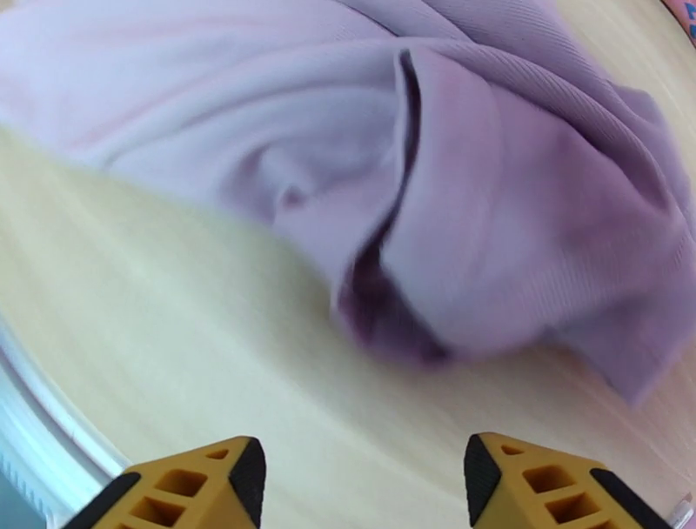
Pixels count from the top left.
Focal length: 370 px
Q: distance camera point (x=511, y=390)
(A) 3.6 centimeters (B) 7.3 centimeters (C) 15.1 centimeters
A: (C) 15.1 centimeters
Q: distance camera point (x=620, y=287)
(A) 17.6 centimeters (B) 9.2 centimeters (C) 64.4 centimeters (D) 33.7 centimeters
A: (B) 9.2 centimeters
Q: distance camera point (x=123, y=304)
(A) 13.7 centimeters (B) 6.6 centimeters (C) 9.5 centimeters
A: (A) 13.7 centimeters
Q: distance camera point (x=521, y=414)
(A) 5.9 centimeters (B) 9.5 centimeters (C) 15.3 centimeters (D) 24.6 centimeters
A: (C) 15.3 centimeters
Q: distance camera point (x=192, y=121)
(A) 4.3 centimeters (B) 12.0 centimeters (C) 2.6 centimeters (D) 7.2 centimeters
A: (B) 12.0 centimeters
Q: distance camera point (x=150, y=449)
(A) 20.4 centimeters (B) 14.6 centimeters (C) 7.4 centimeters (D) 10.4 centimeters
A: (B) 14.6 centimeters
